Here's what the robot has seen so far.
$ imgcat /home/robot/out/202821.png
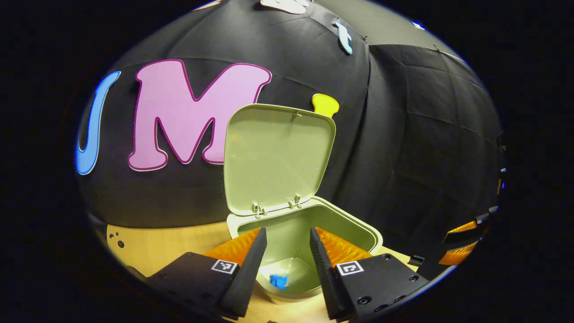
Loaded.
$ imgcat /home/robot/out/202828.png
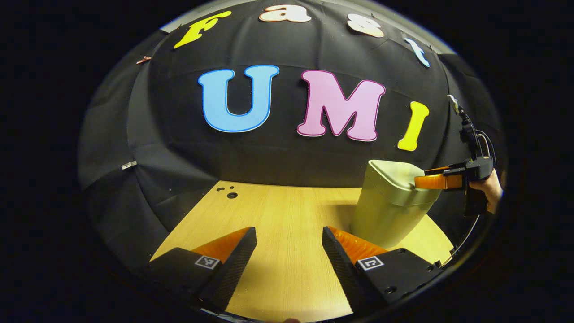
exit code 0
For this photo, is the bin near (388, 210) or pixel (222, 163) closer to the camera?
Should be the bin near (388, 210).
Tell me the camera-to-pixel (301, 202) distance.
It's about 0.610 meters away.
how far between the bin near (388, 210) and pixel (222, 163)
Looks like 0.668 meters.
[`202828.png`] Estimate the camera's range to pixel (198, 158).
0.597 meters or so.
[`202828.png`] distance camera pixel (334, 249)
About 0.099 meters.
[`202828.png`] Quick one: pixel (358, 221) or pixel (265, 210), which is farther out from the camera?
Pixel (265, 210), I'd say.
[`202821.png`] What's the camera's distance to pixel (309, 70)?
0.382 meters.
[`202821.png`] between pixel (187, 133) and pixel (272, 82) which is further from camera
The farther one is pixel (272, 82).
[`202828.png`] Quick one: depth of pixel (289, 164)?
Looks like 0.630 meters.
